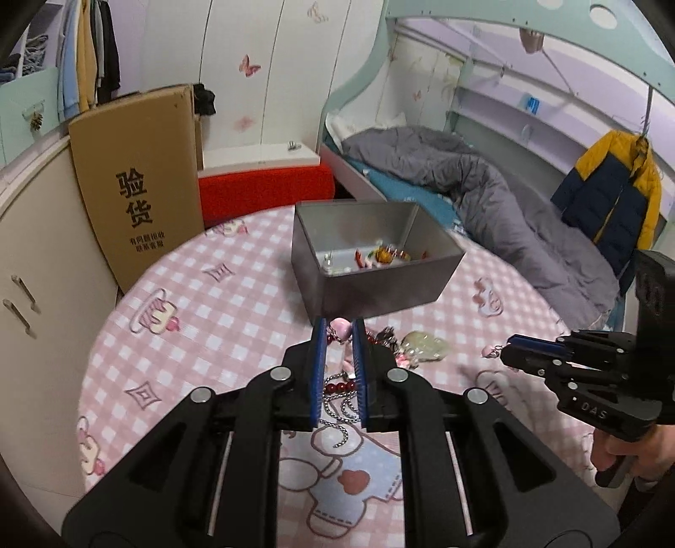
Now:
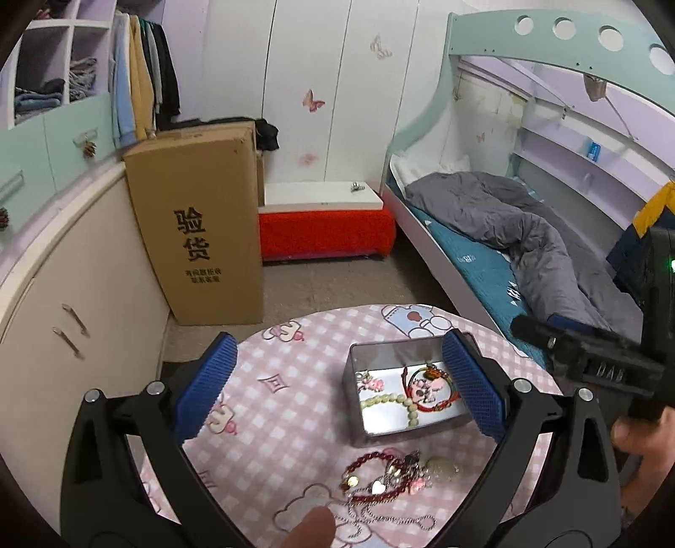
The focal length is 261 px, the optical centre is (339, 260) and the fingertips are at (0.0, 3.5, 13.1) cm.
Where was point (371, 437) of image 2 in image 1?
[335, 280]
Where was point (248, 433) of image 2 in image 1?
[192, 327]
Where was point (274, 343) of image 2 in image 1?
[218, 239]
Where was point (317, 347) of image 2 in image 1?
[262, 237]
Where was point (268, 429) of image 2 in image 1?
[214, 319]
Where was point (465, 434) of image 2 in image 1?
[439, 311]
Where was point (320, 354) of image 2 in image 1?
[266, 242]
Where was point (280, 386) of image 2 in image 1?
[225, 274]
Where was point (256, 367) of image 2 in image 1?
[199, 261]
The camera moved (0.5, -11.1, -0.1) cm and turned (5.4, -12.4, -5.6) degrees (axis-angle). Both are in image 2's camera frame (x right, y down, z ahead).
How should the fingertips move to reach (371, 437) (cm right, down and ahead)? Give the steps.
In image 1: (335, 280)
Lens distortion: too large to triangulate
Depth: about 17.6 cm
Right of the camera: about 2.6 cm
Down from the camera: about 14.5 cm
Offset = (right, down, depth) - fingertips = (2.6, 14.5, 17.6) - (0.0, 3.5, 13.1) = (2.6, 11.0, 4.5) cm
Would closing now pinch that exact spot? no
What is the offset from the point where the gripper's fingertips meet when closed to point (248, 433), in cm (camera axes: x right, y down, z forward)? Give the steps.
In image 1: (192, 327)
Lens distortion: too large to triangulate
Depth: about 21.0 cm
Right of the camera: about -9.3 cm
Down from the camera: about 17.6 cm
Offset = (right, down, depth) - fingertips = (-9.3, 17.6, 21.0) - (0.0, 3.5, 13.1) = (-9.3, 14.1, 7.9) cm
Would closing now pinch that exact spot? no
